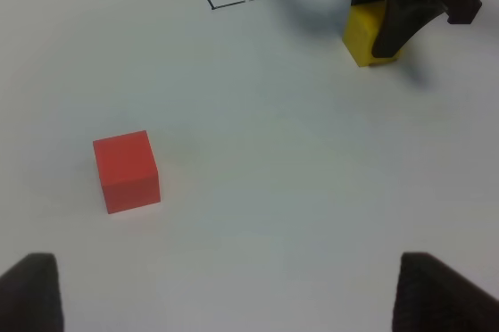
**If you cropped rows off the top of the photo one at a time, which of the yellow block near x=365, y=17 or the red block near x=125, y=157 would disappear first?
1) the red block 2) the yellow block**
2

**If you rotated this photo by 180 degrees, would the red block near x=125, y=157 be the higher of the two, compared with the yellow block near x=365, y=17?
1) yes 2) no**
1

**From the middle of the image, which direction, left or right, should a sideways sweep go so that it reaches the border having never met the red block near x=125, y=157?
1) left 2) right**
2

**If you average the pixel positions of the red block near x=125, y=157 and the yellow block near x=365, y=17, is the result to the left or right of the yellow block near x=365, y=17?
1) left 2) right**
1

